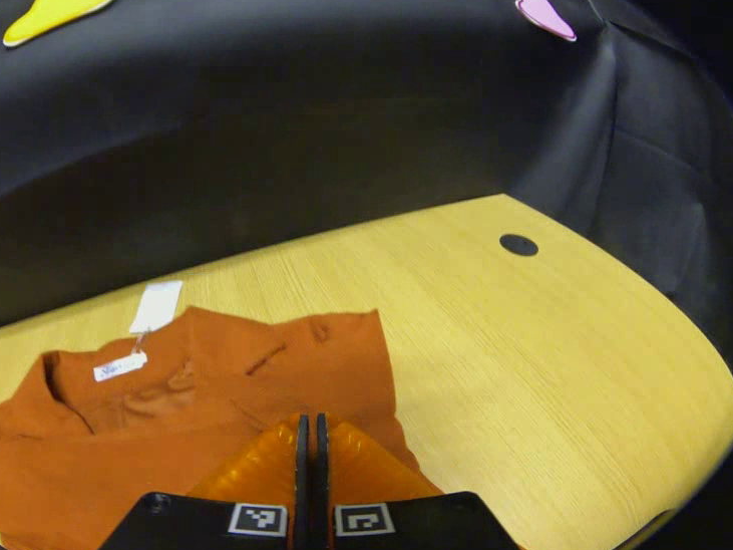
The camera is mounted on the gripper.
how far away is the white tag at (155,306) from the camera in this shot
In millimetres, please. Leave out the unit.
292
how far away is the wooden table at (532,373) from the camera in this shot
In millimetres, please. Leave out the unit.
238
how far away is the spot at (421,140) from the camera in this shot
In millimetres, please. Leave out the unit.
364
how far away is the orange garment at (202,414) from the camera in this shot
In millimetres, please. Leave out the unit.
185
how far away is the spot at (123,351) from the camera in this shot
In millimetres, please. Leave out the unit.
222
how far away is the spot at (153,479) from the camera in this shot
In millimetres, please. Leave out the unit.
130
